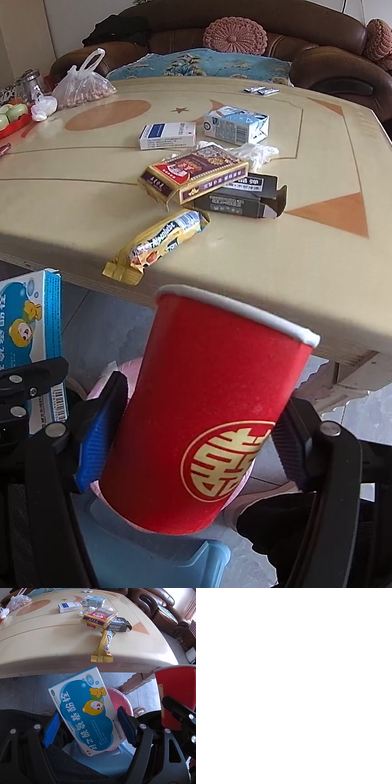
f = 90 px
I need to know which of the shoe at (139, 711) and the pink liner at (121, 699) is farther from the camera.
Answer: the shoe
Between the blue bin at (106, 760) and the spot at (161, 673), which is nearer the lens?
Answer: the spot at (161, 673)
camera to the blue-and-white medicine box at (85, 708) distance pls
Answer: approximately 0.100 m
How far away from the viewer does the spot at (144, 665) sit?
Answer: approximately 0.250 m
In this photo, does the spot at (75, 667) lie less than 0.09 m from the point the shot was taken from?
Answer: no
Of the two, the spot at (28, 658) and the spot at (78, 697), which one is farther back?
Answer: the spot at (28, 658)
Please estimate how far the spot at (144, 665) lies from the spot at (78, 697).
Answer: approximately 0.234 m
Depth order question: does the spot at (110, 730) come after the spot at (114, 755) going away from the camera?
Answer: no
